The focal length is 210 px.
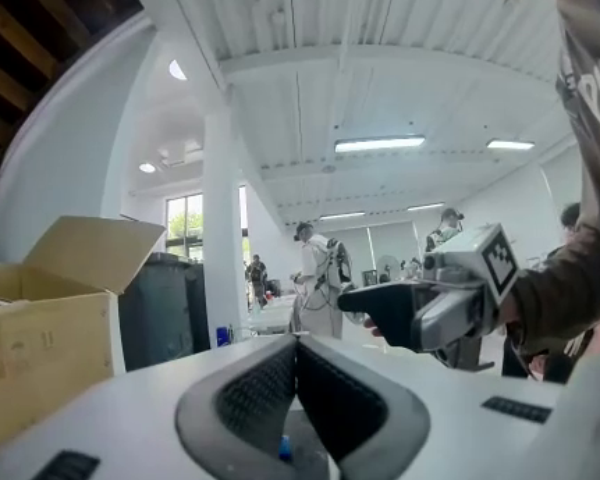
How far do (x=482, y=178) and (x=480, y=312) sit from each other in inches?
220.86

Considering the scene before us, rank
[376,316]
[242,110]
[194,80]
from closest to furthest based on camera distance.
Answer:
[376,316] → [194,80] → [242,110]

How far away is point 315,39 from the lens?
4.368ft

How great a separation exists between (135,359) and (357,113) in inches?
118.60

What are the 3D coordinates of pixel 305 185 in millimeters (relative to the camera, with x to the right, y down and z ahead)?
(105, -996, 3766)

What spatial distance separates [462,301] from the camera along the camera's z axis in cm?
14.4

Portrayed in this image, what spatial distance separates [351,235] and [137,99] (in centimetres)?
423.8

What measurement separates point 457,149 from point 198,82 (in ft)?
13.86

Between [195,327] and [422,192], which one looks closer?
[195,327]

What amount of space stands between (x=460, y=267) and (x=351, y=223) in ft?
14.41

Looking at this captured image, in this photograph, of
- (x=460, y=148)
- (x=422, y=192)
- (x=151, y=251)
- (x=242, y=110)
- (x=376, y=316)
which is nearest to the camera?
(x=376, y=316)

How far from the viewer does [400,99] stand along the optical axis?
6.783ft

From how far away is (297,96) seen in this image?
1962 millimetres

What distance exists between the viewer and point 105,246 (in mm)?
496

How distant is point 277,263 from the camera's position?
4.22 meters

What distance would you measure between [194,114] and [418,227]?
4.80m

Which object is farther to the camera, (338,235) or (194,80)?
(338,235)

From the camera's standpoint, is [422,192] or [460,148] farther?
[422,192]

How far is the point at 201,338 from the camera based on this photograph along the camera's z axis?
1424 mm

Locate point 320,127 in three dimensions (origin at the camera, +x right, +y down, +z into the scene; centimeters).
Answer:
(27.9, -146.3, 251.8)

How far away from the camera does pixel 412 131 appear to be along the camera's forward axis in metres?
2.72

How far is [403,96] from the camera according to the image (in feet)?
6.64

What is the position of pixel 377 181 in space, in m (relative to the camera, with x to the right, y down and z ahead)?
(1.500, -1.117, 3.827)
